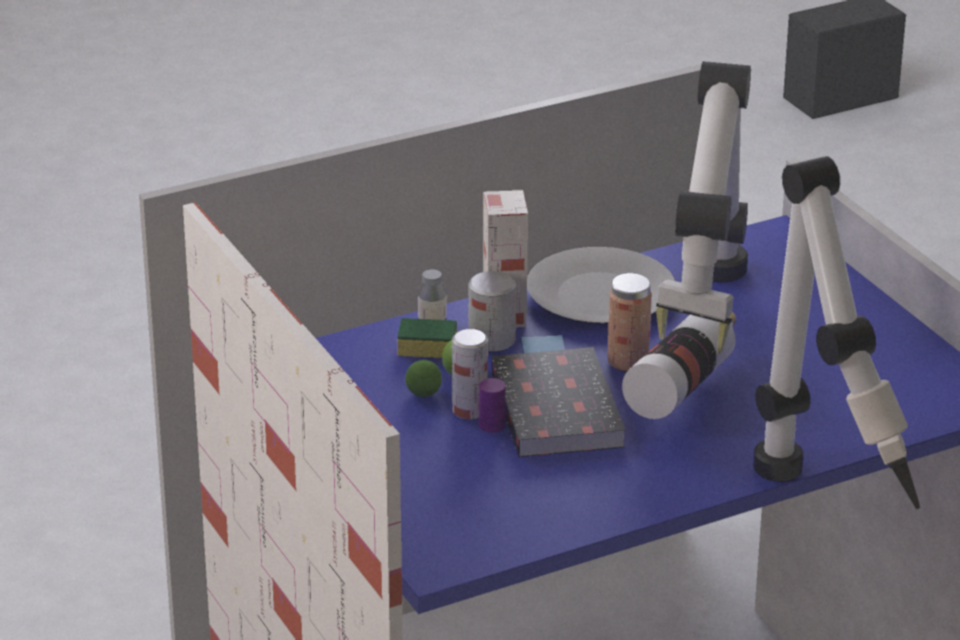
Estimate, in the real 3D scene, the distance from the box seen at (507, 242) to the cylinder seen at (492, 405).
1.1 feet

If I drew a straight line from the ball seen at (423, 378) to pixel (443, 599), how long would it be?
1.6 feet

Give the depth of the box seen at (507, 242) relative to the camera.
13.7 feet

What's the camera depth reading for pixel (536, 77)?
22.9 feet

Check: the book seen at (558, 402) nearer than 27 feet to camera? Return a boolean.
true

